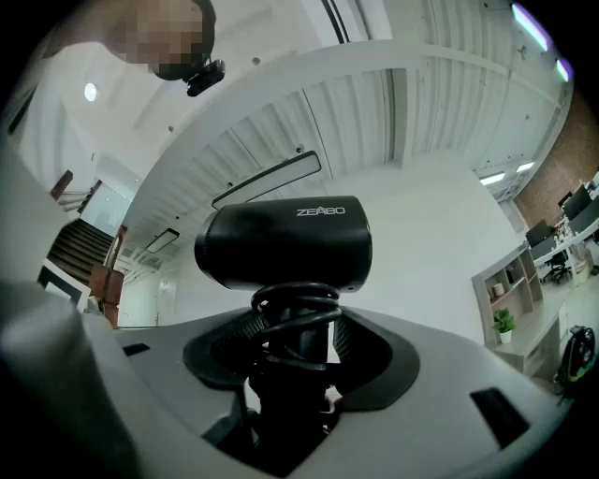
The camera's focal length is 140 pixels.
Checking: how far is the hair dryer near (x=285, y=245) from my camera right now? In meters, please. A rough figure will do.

0.09 meters

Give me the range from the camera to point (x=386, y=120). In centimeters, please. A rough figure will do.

105 centimeters

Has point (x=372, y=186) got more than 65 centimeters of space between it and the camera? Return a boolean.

true

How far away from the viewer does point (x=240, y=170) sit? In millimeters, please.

1444 millimeters

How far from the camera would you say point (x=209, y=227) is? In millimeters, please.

99 millimeters

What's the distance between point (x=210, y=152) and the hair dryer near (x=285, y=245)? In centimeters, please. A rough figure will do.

166 centimeters

